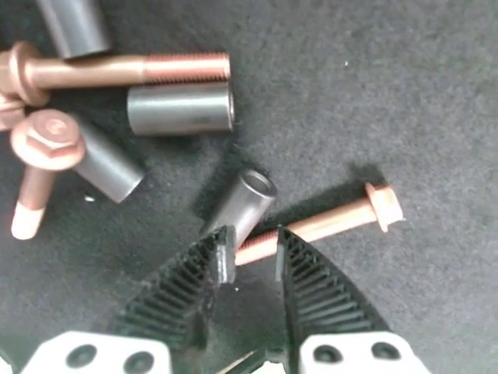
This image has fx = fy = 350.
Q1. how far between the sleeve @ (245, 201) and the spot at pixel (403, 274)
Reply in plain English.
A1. The distance is about 3.5 in.

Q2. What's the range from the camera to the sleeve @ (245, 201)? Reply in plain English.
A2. The sleeve @ (245, 201) sits about 5.4 in away.

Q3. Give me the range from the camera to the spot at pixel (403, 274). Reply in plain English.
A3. Somewhere near 6.7 in.

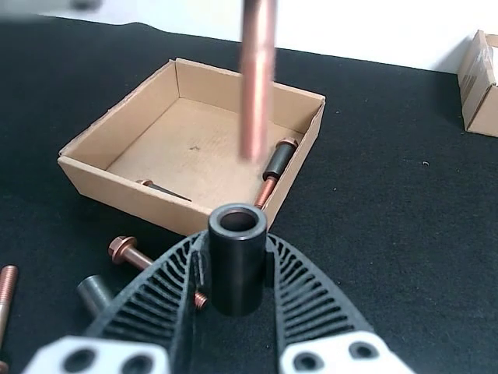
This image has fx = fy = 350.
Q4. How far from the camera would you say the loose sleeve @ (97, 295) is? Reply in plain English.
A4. The loose sleeve @ (97, 295) sits about 8.3 in away.

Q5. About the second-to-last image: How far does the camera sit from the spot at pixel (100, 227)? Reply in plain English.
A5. 6.1 in, roughly.

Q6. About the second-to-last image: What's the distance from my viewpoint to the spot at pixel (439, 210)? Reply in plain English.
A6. Its depth is about 6.0 in.

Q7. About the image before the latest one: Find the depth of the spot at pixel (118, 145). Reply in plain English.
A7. Somewhere near 5.3 in.

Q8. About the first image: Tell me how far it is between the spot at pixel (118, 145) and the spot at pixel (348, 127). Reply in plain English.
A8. Roughly 3.5 in in a straight line.

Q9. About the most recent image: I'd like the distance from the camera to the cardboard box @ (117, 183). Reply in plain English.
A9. Maybe 9.6 in.

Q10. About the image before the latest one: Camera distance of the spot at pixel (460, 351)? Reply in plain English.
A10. I'd say 7.7 in.

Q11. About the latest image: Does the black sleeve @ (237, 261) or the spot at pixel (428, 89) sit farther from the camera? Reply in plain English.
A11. The farther one is the spot at pixel (428, 89).

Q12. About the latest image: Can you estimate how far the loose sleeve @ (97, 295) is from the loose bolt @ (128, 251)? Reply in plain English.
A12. Around 1.4 in, point to point.

